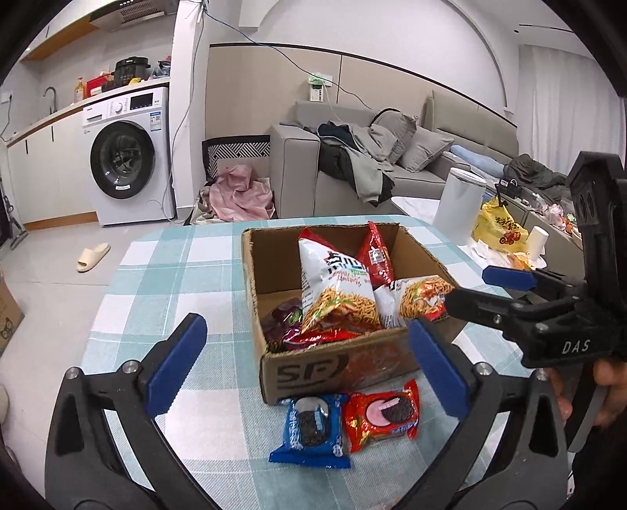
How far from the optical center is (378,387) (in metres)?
0.251

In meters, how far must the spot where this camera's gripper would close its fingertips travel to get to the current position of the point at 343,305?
0.080

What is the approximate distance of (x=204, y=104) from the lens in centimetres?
164.2

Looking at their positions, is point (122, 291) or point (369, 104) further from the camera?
point (369, 104)

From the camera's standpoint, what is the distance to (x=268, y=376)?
7.00 inches

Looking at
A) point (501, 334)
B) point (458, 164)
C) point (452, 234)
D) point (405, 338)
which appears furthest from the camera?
point (458, 164)

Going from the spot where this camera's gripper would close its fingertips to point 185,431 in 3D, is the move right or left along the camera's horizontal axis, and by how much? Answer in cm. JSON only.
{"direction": "left", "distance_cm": 13.4}

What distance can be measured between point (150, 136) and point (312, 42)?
5.145 feet

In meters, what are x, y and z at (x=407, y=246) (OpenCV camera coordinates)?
(0.149, 0.000, 0.341)

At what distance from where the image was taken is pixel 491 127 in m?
2.277

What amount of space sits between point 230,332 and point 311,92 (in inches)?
82.16

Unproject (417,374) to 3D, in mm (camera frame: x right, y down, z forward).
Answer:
(148, 174, 269)

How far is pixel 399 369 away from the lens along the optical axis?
0.804 ft

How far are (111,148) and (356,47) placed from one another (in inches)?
88.31

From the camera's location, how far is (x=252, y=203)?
182.3 centimetres

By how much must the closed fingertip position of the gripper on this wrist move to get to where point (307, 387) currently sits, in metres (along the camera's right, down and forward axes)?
(0.000, 0.104, 0.078)

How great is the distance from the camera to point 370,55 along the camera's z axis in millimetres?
1702

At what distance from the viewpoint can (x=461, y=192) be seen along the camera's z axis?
0.727 metres

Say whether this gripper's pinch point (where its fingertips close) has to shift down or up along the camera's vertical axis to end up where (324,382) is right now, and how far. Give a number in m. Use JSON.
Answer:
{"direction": "down", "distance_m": 0.100}

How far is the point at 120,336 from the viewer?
0.859 ft

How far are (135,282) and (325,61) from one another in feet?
7.259

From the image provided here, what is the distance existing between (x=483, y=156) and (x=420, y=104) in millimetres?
969

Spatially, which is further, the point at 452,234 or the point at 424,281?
the point at 452,234

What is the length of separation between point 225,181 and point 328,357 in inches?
82.58

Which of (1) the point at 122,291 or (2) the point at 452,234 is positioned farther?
(2) the point at 452,234

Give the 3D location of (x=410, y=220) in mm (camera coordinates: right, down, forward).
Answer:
(319, -82, 701)

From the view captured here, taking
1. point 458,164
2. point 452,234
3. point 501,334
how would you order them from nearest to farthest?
1. point 501,334
2. point 452,234
3. point 458,164
